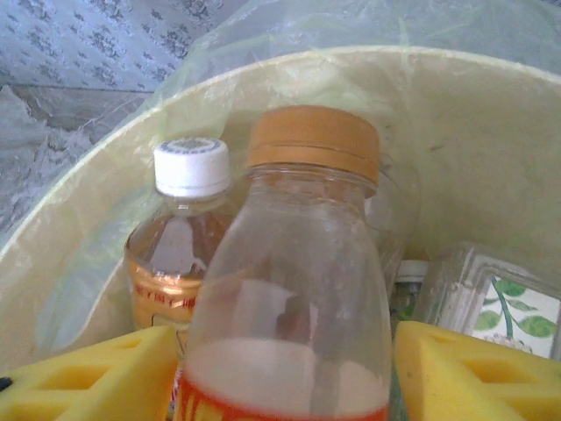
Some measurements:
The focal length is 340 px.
Question: In this image, is the bin at 491,132 less than 240 millimetres from the tips of the fingers? Return a boolean.
Answer: true

